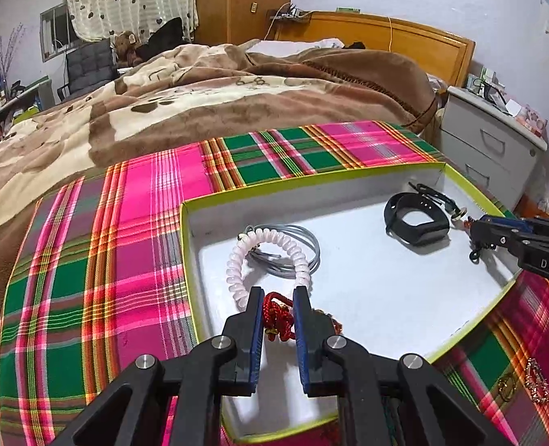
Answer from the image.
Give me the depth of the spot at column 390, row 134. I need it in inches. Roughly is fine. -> Looking through the camera, the spot at column 390, row 134 is about 14 inches away.
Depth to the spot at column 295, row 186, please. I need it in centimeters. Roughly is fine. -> The spot at column 295, row 186 sits 19 centimeters from the camera.
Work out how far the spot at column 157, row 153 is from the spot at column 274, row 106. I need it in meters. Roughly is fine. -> The distance from the spot at column 157, row 153 to the spot at column 274, row 106 is 0.39 meters.
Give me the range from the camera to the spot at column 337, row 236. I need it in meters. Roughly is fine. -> Looking through the camera, the spot at column 337, row 236 is about 0.19 meters away.
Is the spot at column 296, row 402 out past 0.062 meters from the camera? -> yep
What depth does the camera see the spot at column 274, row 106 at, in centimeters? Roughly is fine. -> From the viewpoint of this photo, the spot at column 274, row 106 is 58 centimeters away.
